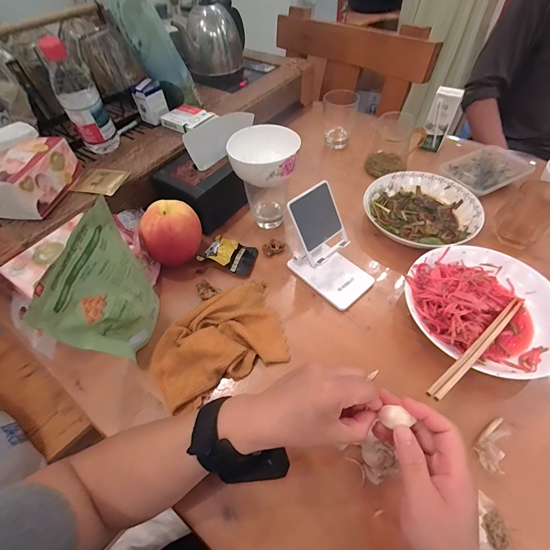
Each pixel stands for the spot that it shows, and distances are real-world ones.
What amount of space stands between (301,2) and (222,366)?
1556mm

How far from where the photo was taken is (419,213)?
21.54 inches

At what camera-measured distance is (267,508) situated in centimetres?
31.3

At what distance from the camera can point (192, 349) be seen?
0.394 metres

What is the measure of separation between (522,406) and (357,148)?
57.3 cm

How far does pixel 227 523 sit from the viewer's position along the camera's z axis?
308mm

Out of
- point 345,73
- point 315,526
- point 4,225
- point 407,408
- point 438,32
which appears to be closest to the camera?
point 407,408

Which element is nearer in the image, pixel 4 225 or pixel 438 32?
pixel 4 225

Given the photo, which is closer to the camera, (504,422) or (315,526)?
(315,526)

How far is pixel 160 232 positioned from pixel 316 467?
36.1 centimetres

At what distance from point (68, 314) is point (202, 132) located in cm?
37.1

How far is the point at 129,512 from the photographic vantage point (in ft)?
0.882

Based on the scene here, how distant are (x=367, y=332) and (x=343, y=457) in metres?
0.164

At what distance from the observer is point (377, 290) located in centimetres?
46.7

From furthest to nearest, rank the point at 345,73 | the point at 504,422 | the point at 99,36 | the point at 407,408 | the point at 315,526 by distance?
the point at 345,73 > the point at 99,36 > the point at 504,422 > the point at 315,526 > the point at 407,408

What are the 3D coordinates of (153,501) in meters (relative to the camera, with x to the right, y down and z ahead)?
(-0.111, 0.206, 0.275)

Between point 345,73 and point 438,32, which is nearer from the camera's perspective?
point 345,73

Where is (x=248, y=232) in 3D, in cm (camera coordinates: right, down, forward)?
(-4.9, -8.0, 56.3)

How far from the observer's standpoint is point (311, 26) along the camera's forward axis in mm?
786

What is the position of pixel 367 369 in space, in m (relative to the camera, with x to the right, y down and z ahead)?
(0.123, 0.126, 0.401)

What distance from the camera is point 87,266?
33.1 centimetres

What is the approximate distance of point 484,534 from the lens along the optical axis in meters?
0.267

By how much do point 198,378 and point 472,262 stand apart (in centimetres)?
44.1
